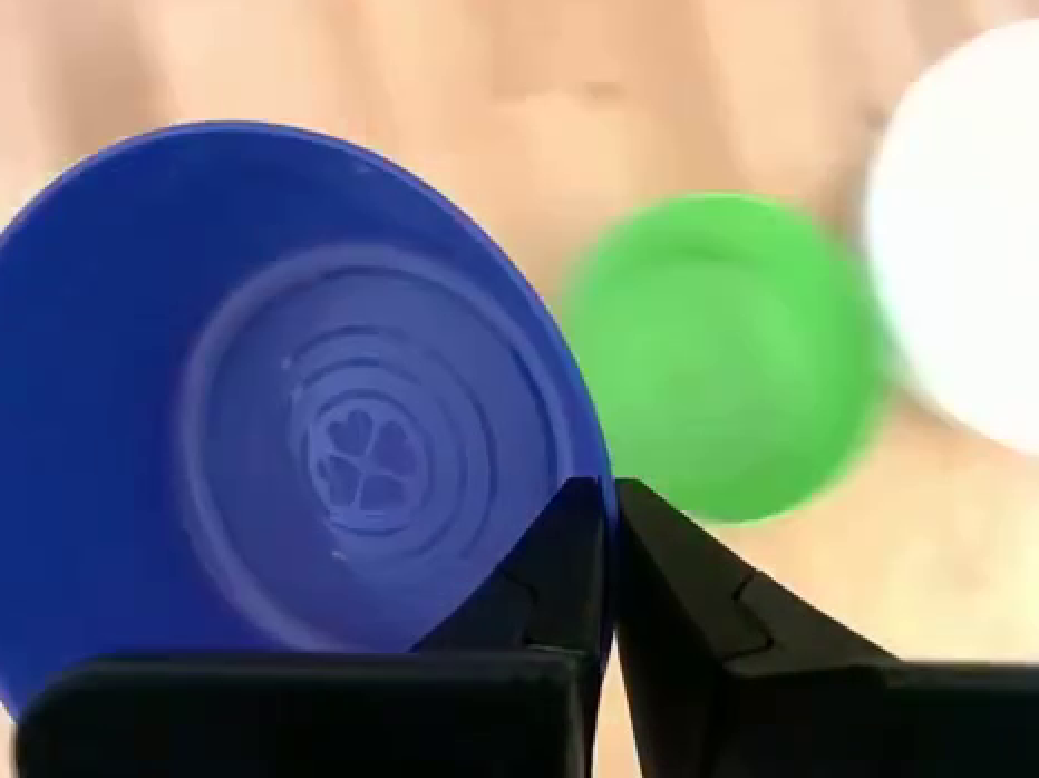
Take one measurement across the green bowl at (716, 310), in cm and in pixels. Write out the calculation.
True size ≈ 12.9 cm
Edges: (677, 199), (786, 509)
Apparent size = √((786 - 677)² + (509 - 199)²) = 329 px
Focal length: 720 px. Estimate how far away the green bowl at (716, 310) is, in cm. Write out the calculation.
Distance = focal length · true size / apparent size = 720 · 12.9 / 329 = 28.2 cm
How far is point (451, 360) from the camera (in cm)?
13.6
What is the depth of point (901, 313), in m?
0.291
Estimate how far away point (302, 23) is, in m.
0.317
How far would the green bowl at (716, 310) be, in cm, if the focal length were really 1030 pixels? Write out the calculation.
Distance = focal length · true size / apparent size = 1030 · 12.9 / 329 = 40.4 cm
